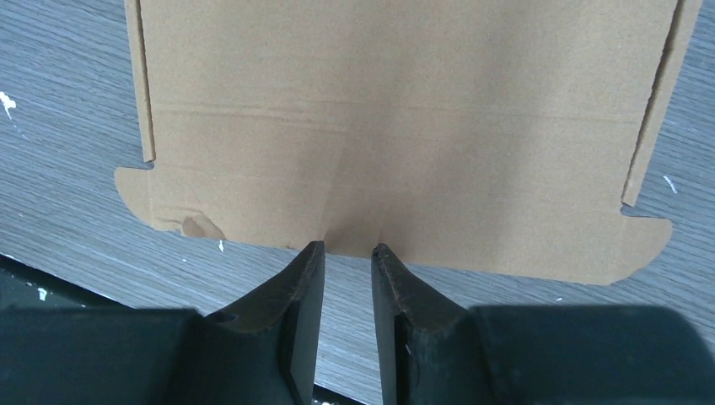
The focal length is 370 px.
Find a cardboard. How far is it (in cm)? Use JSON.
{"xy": [430, 126], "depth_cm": 14.0}
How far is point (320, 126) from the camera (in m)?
0.148
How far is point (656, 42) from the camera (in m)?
0.120
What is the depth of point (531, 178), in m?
0.139
